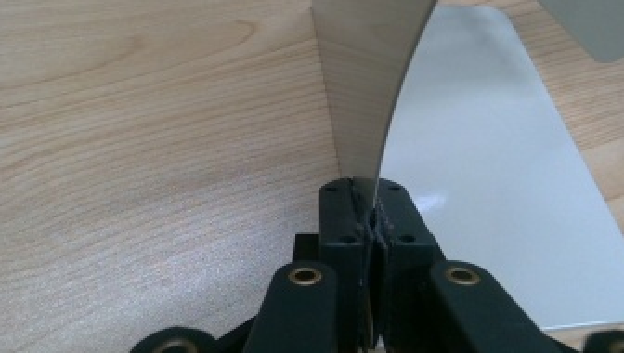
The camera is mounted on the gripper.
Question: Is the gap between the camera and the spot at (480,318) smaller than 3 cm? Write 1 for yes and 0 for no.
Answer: 0

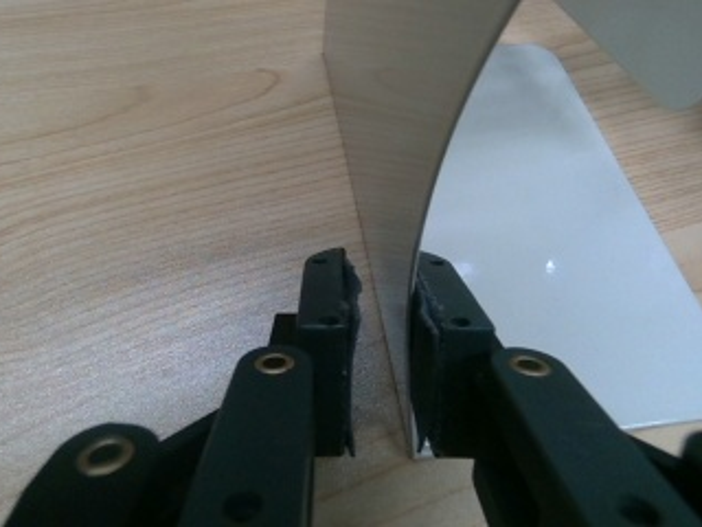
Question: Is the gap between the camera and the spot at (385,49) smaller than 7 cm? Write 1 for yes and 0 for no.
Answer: 0

